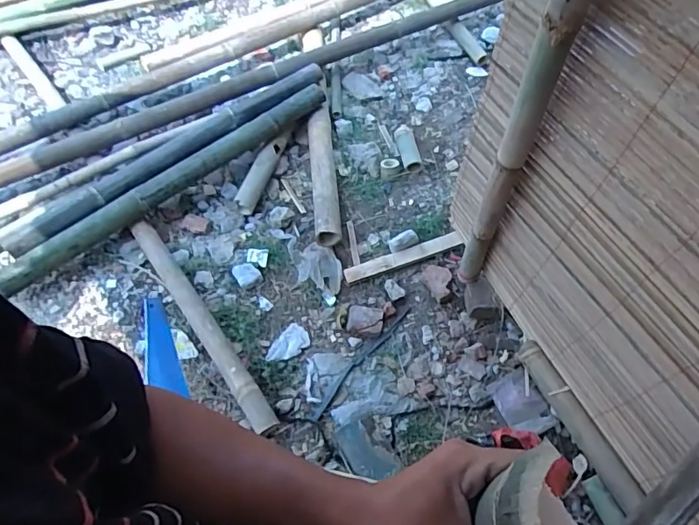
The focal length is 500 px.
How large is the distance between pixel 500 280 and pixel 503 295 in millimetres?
50

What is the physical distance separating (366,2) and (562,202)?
173.8cm

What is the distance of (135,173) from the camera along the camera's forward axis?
5.933 ft

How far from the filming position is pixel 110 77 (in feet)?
7.245

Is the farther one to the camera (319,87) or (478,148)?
(319,87)

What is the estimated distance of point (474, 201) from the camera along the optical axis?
1.396 m

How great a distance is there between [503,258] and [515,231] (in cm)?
13.3

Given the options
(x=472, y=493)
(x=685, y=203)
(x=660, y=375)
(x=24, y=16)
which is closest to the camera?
(x=472, y=493)

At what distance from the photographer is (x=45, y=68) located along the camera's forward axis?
7.286ft

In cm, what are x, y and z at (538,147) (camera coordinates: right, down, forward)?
(42.0, -25.3, 106.9)

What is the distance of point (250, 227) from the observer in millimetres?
1805

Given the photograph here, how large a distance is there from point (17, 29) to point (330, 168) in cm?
162.7

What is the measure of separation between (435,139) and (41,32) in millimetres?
1807

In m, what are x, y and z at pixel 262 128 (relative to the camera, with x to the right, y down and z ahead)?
(-0.302, -0.481, 1.841)

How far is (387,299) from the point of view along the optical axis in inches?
64.41

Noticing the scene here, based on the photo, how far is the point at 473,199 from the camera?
1.398 meters

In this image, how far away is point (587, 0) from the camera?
0.769 meters

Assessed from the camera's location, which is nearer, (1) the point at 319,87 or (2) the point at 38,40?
(1) the point at 319,87

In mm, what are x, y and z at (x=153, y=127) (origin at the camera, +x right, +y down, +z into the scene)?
(-705, -495, 1927)

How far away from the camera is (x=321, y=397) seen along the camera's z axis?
4.780 feet

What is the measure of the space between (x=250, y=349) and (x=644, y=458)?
111.1 centimetres

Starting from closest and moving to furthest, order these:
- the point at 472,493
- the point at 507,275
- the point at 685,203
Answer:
the point at 472,493, the point at 685,203, the point at 507,275

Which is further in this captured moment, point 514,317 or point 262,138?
point 262,138
